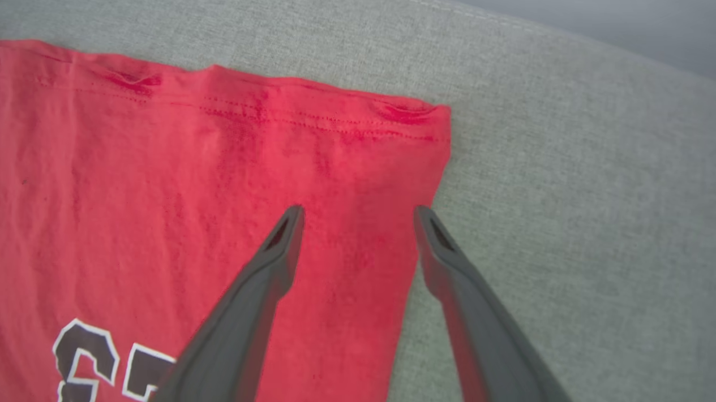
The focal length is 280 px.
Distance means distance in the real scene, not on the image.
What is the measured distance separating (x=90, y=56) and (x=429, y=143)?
8.90 inches

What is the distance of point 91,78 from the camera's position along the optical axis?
17.4cm

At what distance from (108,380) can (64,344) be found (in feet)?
0.116

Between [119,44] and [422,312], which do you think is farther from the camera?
[119,44]

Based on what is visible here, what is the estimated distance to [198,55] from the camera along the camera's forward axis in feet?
0.518

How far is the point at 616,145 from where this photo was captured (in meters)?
0.138

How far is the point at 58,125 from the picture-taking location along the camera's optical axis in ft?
0.572

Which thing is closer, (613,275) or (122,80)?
(613,275)

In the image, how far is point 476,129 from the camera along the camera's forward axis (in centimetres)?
14.3

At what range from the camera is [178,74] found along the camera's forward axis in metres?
0.160

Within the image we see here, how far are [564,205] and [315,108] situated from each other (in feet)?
0.464

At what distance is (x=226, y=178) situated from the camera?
0.163m

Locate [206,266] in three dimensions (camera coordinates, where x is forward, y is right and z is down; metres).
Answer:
(0.157, -0.088, 0.038)

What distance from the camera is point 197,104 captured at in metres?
0.155

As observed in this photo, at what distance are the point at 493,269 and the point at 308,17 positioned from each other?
0.171m

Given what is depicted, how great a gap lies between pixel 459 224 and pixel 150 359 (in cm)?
19.1

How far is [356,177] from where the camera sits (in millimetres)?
155

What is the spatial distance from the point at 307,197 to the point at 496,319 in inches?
4.57

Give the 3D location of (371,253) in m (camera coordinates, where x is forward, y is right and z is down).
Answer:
(0.148, 0.007, 0.028)

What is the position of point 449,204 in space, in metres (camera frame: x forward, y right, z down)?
(0.141, 0.047, 0.002)

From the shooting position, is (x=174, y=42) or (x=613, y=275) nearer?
(x=613, y=275)
